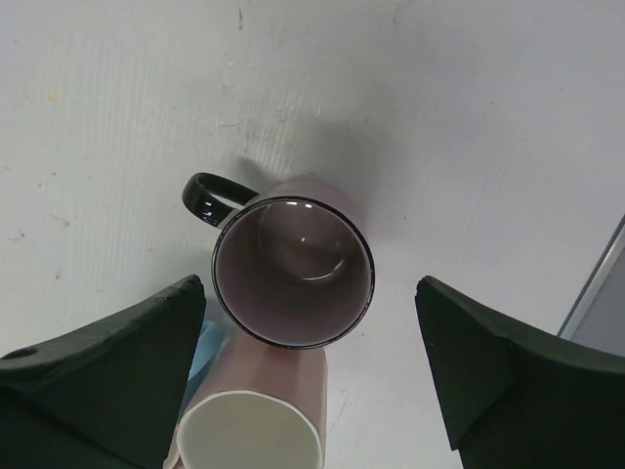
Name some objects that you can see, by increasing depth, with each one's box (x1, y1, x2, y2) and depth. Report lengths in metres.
pink cup: [176, 332, 327, 469], 0.204 m
purple mug: [183, 173, 375, 349], 0.291 m

